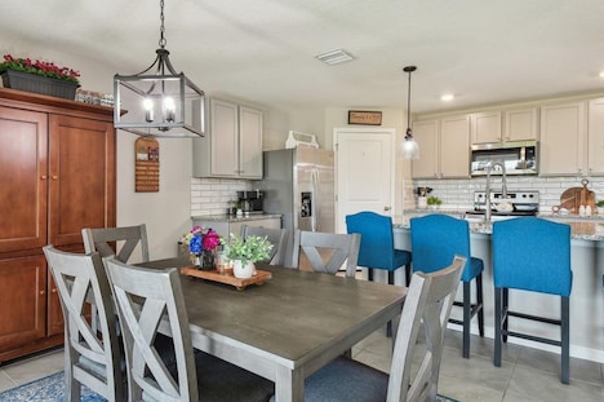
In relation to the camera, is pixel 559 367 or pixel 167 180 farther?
pixel 167 180

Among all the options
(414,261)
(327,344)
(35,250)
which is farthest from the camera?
(414,261)

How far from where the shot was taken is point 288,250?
3.91m

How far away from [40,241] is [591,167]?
5759 millimetres

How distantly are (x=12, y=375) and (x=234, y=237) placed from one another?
185 centimetres

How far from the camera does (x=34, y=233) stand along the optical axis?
2.54 meters

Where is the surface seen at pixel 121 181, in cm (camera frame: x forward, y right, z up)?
(357, -174, 19)

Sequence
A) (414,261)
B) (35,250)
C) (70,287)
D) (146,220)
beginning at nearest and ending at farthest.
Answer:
1. (70,287)
2. (35,250)
3. (414,261)
4. (146,220)

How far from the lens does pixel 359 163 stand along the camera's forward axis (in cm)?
552

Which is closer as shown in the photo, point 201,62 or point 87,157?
point 87,157

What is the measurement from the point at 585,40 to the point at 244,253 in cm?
323

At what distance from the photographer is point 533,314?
122 inches

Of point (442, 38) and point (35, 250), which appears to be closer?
point (35, 250)

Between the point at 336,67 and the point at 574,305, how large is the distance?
8.94 ft

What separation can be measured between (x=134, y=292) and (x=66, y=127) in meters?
2.09

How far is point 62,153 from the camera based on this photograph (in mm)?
2676

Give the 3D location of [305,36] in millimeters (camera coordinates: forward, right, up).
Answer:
(2980, 18, 1285)

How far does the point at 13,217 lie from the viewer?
2.44m

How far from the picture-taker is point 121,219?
141 inches

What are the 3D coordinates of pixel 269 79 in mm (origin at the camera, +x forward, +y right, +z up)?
(4088, -364, 1311)

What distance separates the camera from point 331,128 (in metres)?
5.47

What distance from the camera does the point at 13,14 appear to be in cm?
237

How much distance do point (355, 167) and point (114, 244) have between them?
3450 millimetres
